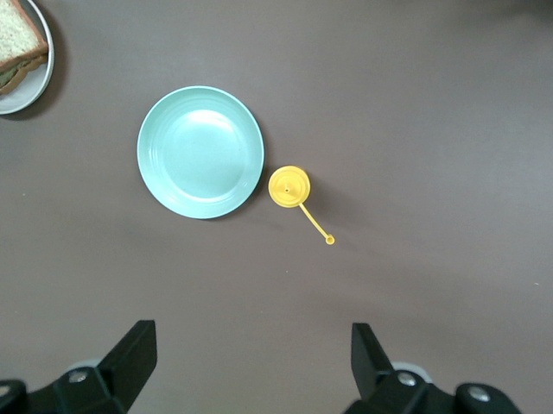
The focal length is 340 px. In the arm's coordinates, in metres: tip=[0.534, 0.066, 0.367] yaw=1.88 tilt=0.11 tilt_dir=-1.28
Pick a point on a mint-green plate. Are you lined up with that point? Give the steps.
Mint-green plate: pixel (200, 141)
Spot straight below the gripper: (296, 219)
Error right in the picture ≈ -0.148 m
Error up in the picture ≈ 0.124 m
Picture right, in the arm's axes = (cos(yaw), sin(yaw)) = (cos(1.88), sin(1.88)) = (-0.304, 0.953)
Picture up, in the arm's axes = (-sin(yaw), cos(yaw)) = (-0.953, -0.304)
Move = error right * picture right + error up * picture up = -0.148 * (-0.304, 0.953) + 0.124 * (-0.953, -0.304) = (-0.073, -0.179) m
Goal = tip + move = (0.534, 0.066) + (-0.073, -0.179) = (0.461, -0.113) m
Length of the move = sqrt((-0.073)^2 + (-0.179)^2) = 0.193 m
Lined up (within 0.02 m)? 0.193 >= 0.02, so no
